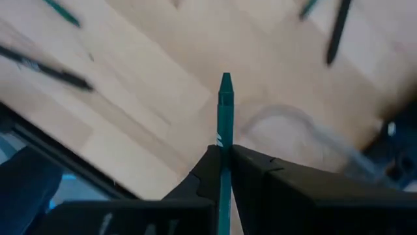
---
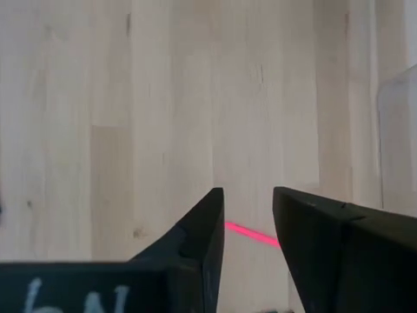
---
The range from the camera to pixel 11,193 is 31.8 cm.
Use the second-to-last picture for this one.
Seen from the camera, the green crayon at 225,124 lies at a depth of 10.1 cm.
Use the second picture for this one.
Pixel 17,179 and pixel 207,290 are 32.8 cm apart.
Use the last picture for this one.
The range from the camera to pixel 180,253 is 6.1 cm.
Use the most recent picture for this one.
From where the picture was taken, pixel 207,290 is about 7.0 cm away.
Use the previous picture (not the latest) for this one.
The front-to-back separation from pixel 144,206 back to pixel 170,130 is 25.6 cm.
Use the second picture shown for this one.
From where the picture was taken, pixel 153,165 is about 34.0 cm away.
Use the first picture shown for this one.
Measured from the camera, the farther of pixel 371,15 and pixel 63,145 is pixel 63,145.
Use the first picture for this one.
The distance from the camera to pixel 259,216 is 7.1 cm.
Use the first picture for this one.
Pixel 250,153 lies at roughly 9.3 cm from the camera.
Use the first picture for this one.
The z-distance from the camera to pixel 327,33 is 25.6 cm.
